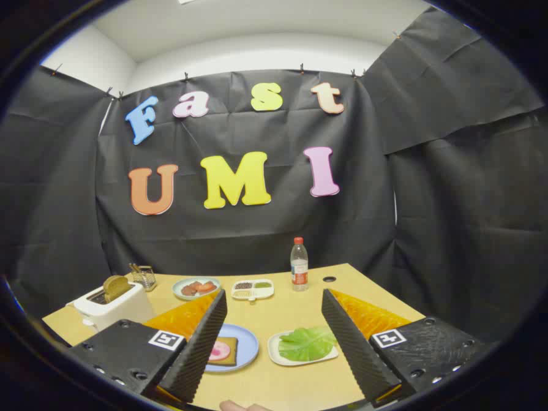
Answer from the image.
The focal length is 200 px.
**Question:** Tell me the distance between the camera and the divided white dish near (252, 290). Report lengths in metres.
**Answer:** Estimated at 0.672 metres.

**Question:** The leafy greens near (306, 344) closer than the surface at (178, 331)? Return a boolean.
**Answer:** False

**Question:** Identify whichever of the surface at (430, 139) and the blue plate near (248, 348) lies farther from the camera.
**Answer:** Farther: the surface at (430, 139)

